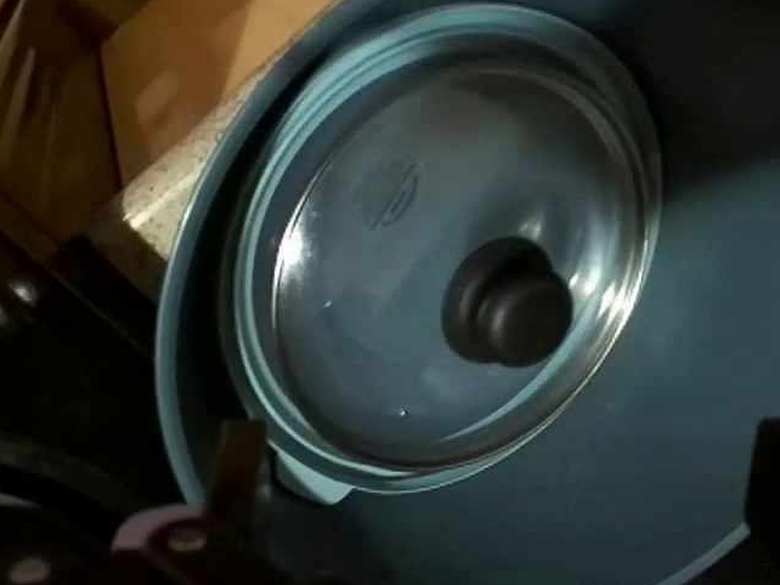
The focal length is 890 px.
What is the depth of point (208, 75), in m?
0.622
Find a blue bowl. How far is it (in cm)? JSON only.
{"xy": [768, 295], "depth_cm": 40.3}
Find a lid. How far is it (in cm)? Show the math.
Pixel: (403, 257)
Edges: (325, 474), (555, 16)
Size in pixels = √((555 − 325)² + (474 − 16)²) = 513 px
True size ≈ 21.2 cm
Depth = focal length × true size / size in pixels = 890 × 21.2 / 513 = 36.8 cm
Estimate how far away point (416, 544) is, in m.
0.417
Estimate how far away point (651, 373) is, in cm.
44.0
